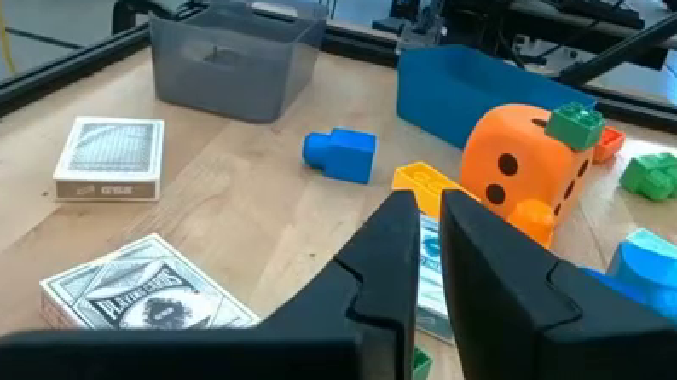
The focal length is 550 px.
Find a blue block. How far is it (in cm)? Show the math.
Position in the image: (338, 150)
Endpoints: (303, 146), (372, 159)
Apparent span = √((372 − 303)² + (159 − 146)²) = 70 px
Real span ≈ 5.7 cm
Distance = focal length × real span ÷ apparent span = 550 × 5.7 ÷ 70 = 44.8 cm
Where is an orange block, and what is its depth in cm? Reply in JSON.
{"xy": [524, 171], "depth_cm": 40.8}
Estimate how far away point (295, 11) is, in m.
0.673
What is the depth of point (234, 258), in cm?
34.3
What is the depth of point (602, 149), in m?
0.583
